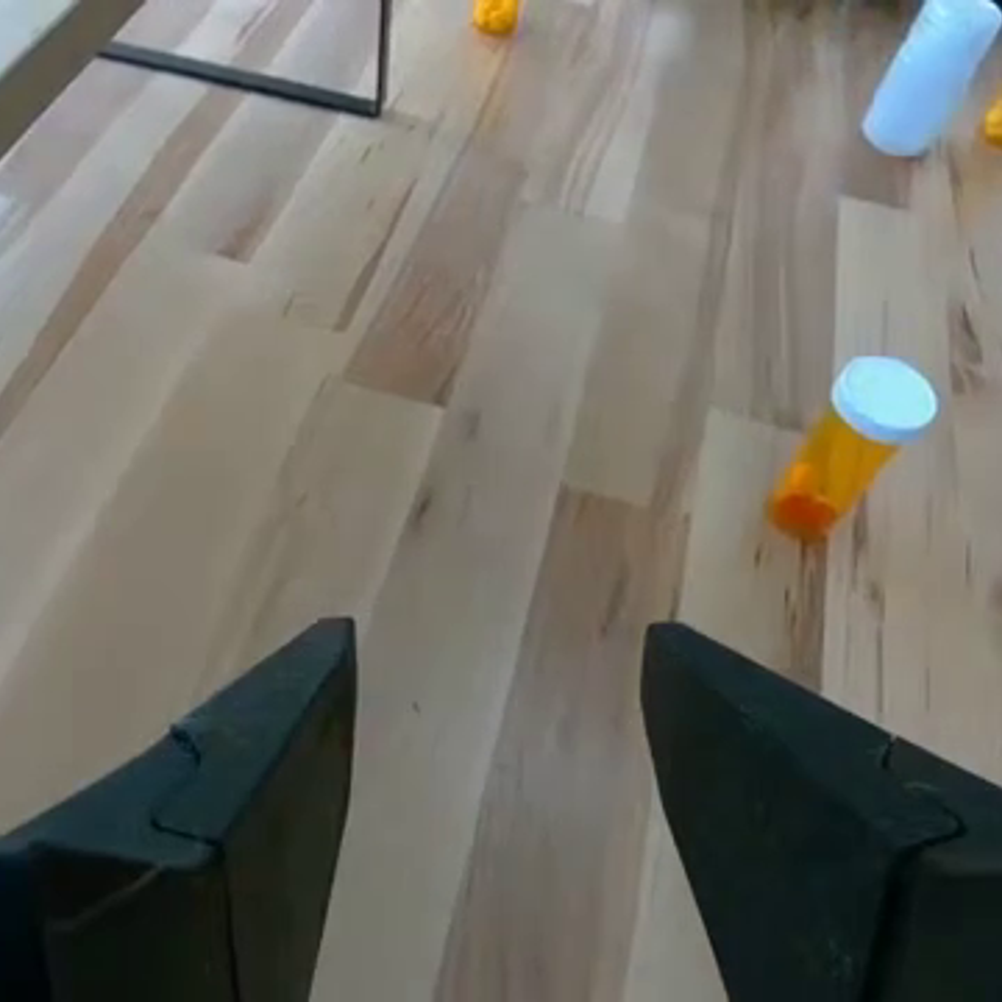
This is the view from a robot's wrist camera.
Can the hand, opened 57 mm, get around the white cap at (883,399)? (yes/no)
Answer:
yes
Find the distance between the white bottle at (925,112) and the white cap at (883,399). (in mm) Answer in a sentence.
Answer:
Measured point to point, the white bottle at (925,112) and the white cap at (883,399) are 228 mm apart.
